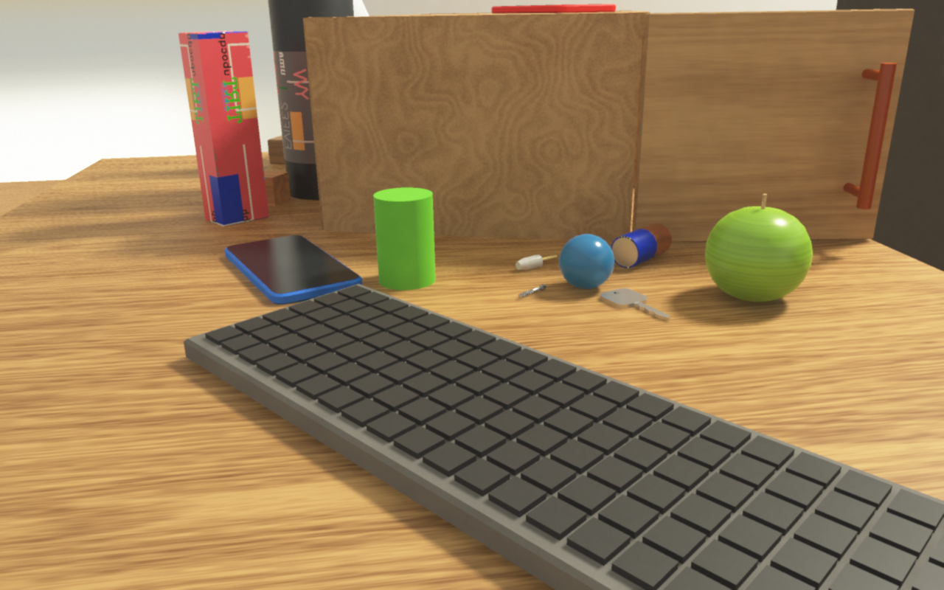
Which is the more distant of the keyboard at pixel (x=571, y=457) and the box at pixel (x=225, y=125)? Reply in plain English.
From the camera's viewpoint, the farther of the keyboard at pixel (x=571, y=457) and the box at pixel (x=225, y=125) is the box.
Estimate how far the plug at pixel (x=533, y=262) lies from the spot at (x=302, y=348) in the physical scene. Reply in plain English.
A straight line from the spot at (x=302, y=348) to the plug at pixel (x=533, y=262) would be 22.8 centimeters long.
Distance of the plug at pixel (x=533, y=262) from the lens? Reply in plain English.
Measured from the camera, the plug at pixel (x=533, y=262) is 58.7 centimeters away.
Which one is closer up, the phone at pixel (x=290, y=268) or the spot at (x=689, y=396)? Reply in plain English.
Of the two, the phone at pixel (x=290, y=268) and the spot at (x=689, y=396), the one nearest the camera is the spot at (x=689, y=396).
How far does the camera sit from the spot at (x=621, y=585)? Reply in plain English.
The z-distance from the camera to the spot at (x=621, y=585) is 24.7 centimeters.
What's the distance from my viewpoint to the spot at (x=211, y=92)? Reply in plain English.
The spot at (x=211, y=92) is at a depth of 68.1 centimeters.
